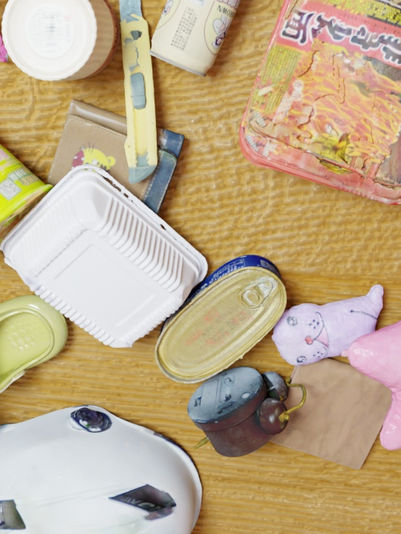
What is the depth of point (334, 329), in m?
0.64
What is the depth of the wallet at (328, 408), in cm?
69.9
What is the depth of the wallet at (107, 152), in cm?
65.0
